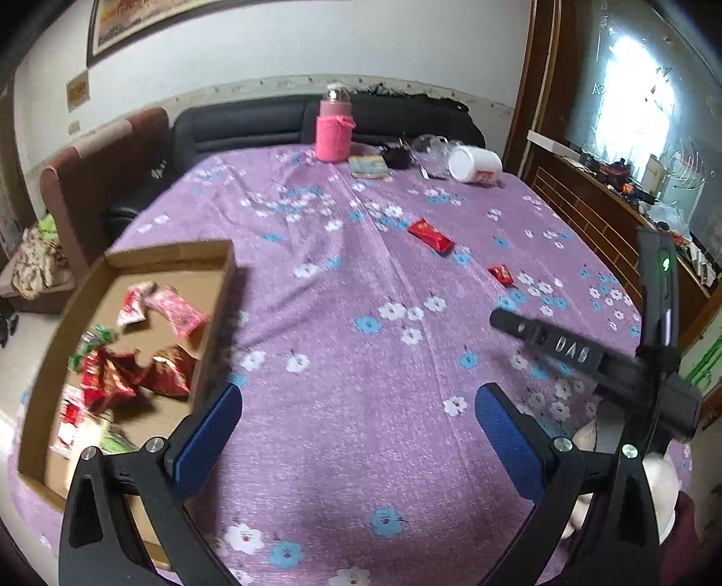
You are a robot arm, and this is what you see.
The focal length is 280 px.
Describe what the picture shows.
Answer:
A black gripper with blue pads is held over a table with a purple floral cloth, with an open cardboard box of wrapped items on the left, two red wrapped items on the cloth, and a pink-covered bottle and a white cup near a black sofa at the back.
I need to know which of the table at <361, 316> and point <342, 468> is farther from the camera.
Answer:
the table at <361, 316>
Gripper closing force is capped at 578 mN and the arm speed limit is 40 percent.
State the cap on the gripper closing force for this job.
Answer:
The gripper closing force is capped at 578 mN.
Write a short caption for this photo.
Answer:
A gripper reaches over a purple floral tablecloth with a box of wrapped sweets at its side.
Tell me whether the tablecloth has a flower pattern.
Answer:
Yes, the tablecloth has a flower pattern.
